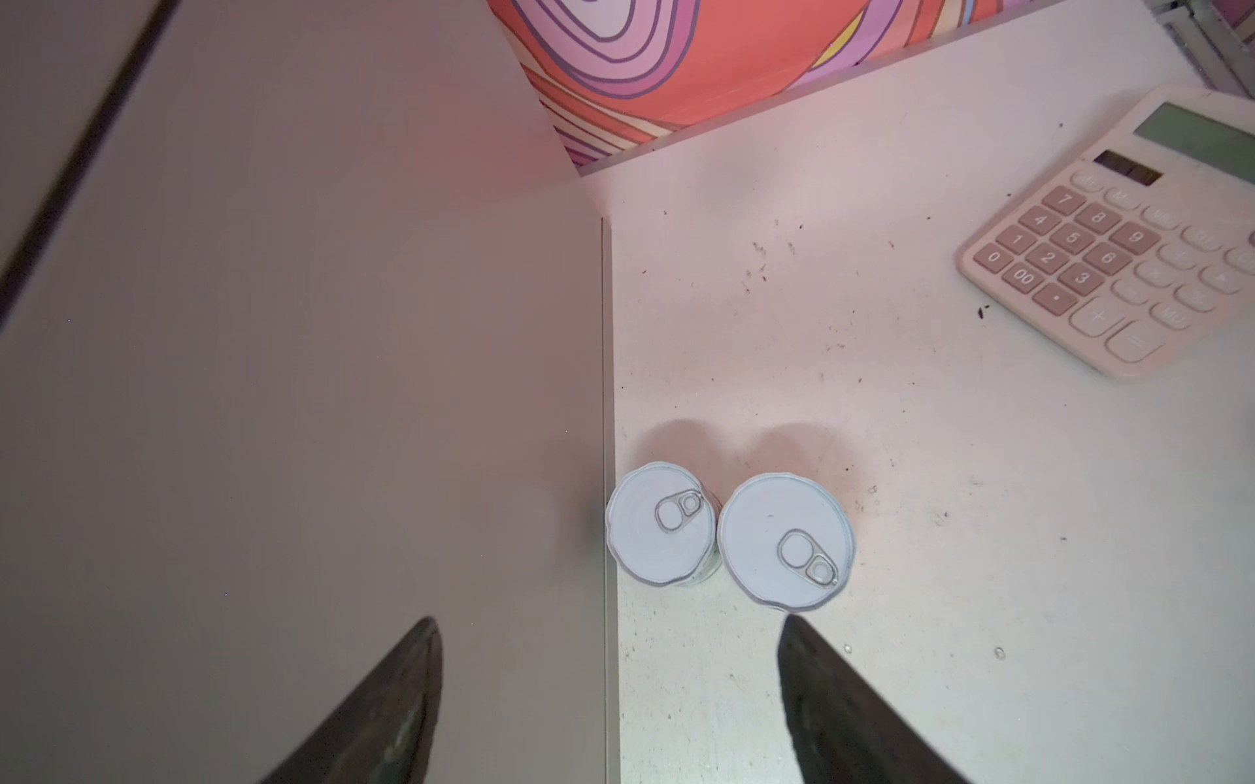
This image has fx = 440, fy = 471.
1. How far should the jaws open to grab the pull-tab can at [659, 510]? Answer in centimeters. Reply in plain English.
I'd estimate 7.4 cm.
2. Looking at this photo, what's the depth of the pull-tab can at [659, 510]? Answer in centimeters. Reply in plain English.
Close to 29.2 cm.
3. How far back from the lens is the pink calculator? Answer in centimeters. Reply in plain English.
That's 27.3 cm.
